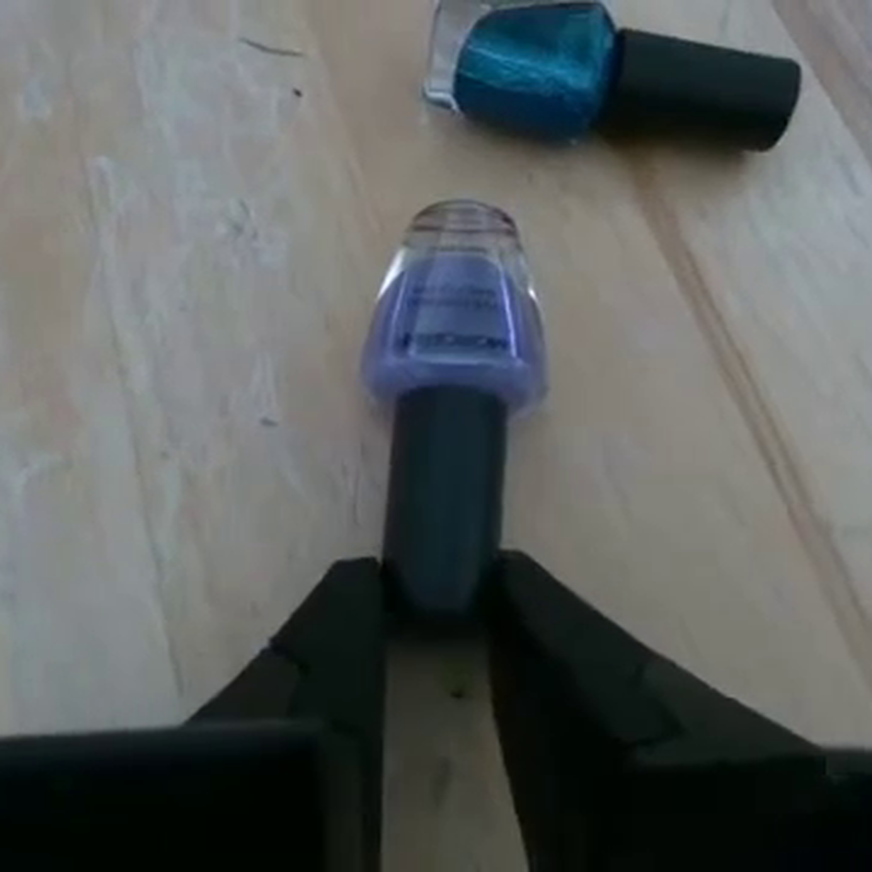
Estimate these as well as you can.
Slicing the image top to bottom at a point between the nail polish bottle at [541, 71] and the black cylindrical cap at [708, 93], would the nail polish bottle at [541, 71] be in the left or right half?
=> left
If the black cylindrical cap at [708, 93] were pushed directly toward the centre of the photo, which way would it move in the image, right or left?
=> left
